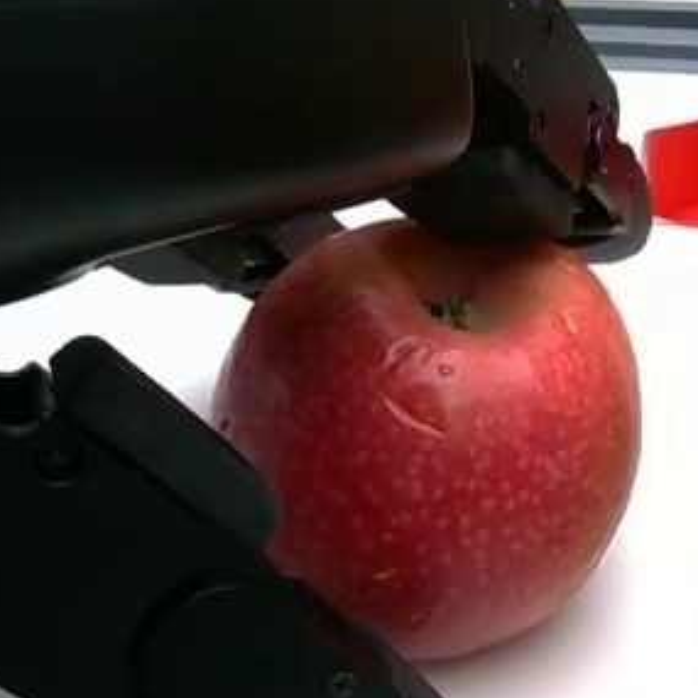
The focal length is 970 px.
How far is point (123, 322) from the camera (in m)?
0.256
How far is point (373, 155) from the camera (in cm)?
8.5
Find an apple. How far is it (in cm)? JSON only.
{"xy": [432, 397], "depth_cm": 12.5}
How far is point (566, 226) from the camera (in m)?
0.137
